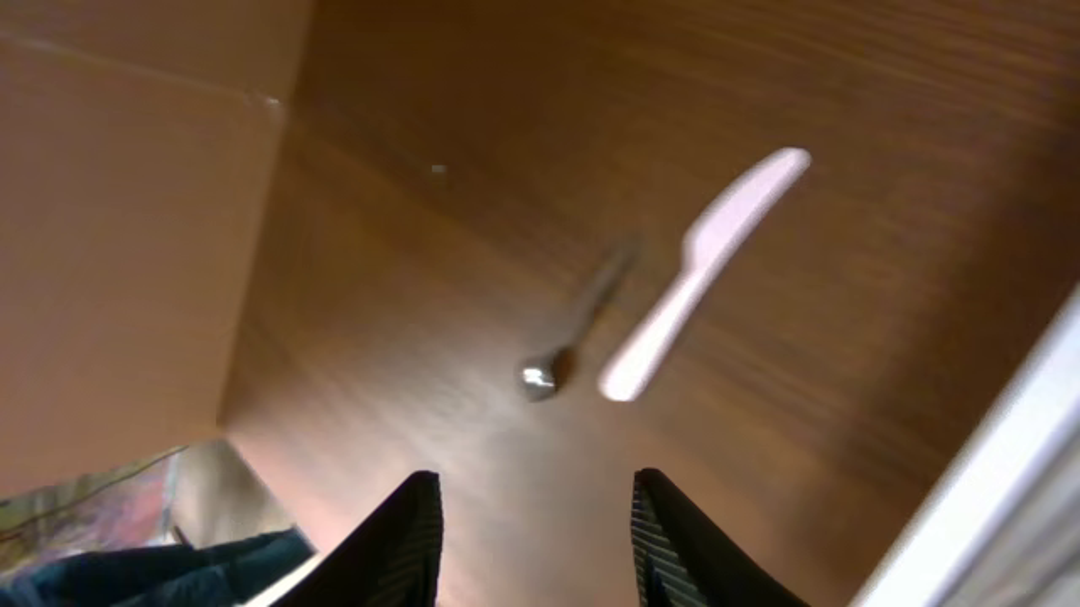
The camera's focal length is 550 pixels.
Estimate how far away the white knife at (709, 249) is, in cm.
31.6
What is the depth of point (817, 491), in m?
0.285
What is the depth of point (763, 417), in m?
0.297
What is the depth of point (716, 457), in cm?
31.3
